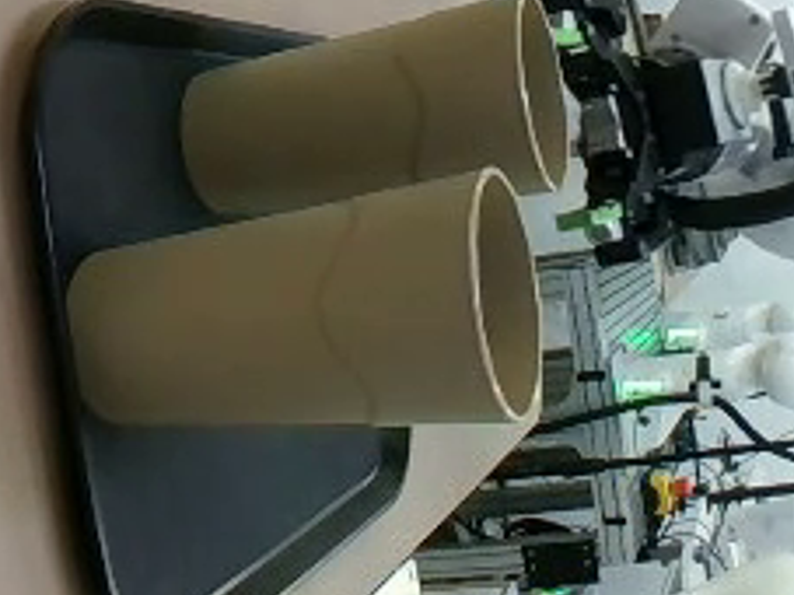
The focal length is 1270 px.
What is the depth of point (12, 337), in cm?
40.8
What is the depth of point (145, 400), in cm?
42.6
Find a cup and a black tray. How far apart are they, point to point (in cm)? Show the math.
Cup: at (386, 306), depth ≈ 38.3 cm
Black tray: at (201, 523), depth ≈ 50.8 cm
Offset across the image ≈ 13.8 cm
Depth offset = 50.8 − 38.3 = 12.5 cm
Straight-line distance = √(offset across the image² + depth offset²) = √(13.8² + 12.5²) = 18.6 cm
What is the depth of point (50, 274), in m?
0.42
